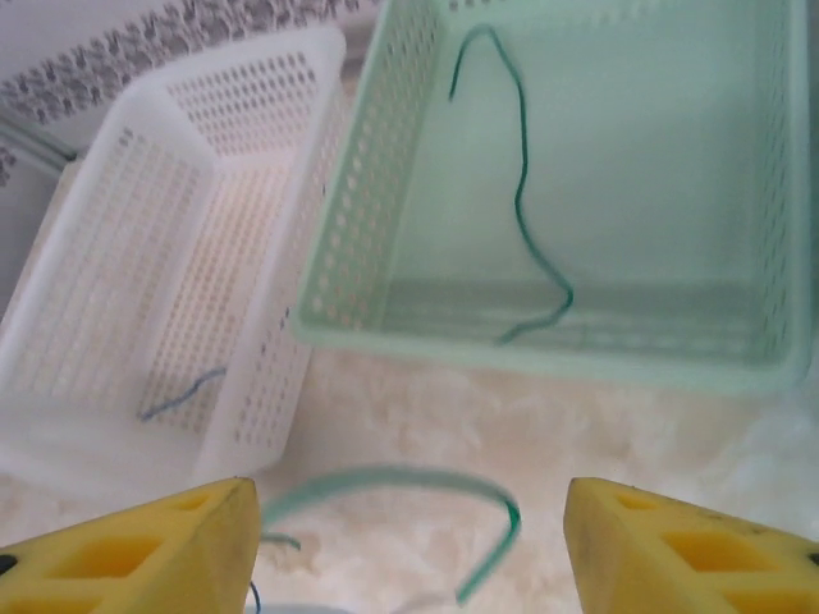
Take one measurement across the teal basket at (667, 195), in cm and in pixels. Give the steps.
Real size ≈ 25.0 cm
Edge pixels: (328, 196), (809, 196)
Size in pixels = 809 − 328 = 481 px
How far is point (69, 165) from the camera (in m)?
0.694
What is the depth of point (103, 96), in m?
0.629
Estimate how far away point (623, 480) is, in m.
0.270
